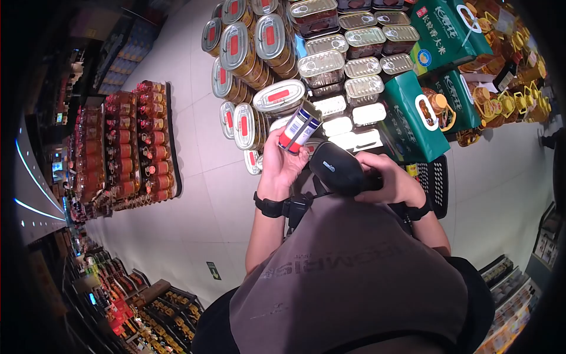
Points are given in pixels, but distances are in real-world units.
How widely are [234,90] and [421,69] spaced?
57.1 cm

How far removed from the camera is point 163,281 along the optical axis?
7.004 feet

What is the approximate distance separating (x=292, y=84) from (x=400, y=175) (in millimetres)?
343

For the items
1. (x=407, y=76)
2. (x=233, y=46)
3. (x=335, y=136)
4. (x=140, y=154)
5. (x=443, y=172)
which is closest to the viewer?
(x=233, y=46)

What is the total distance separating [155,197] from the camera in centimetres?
155.6

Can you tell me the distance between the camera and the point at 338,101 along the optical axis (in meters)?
0.48

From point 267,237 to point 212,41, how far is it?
0.54 m

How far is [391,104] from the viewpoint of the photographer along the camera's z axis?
429mm

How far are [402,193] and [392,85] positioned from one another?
29.4 centimetres

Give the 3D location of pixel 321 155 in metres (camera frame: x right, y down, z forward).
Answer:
(0.049, -0.031, 0.293)

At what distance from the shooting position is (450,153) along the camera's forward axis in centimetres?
109.6

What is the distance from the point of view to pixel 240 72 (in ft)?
1.10

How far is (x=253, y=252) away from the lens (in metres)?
0.36

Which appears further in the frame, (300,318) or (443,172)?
(443,172)

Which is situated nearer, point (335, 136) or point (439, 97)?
point (439, 97)

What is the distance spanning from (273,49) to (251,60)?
54mm

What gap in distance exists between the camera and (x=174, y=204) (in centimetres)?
190.6

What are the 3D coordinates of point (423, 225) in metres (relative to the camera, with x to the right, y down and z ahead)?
(0.263, 0.101, 0.282)

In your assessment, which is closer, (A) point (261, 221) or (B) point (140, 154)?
(A) point (261, 221)

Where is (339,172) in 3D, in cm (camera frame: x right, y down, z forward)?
(7.3, -0.3, 26.7)

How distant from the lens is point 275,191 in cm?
34.4

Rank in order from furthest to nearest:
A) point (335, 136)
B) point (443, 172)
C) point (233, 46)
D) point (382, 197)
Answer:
point (443, 172), point (335, 136), point (233, 46), point (382, 197)

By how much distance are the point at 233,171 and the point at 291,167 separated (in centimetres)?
143.0
